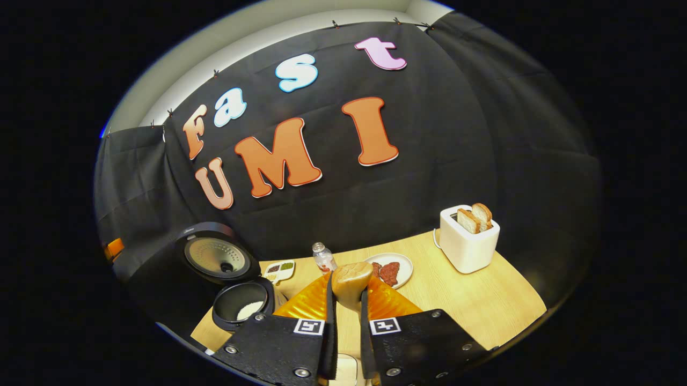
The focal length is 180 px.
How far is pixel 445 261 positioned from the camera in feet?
1.49

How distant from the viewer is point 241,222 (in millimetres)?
799

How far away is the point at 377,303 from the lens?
0.09 metres

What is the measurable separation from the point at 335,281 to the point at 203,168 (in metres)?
1.05

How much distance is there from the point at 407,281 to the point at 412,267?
0.181ft

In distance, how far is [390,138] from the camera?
23.78 inches

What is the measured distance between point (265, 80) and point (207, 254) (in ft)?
2.69

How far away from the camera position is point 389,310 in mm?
79

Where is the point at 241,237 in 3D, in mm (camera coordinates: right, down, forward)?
(-616, 266, 839)

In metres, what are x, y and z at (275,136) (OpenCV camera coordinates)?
(-0.294, -0.283, 0.626)

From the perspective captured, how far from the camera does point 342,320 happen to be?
1.118ft

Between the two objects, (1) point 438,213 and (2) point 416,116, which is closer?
(2) point 416,116

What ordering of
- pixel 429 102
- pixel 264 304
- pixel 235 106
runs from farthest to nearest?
pixel 235 106
pixel 429 102
pixel 264 304

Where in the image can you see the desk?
(483,301)

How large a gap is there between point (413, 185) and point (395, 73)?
551 mm

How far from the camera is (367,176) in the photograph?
2.162 feet

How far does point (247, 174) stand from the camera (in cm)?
69.6

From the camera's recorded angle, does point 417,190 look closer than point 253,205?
Yes
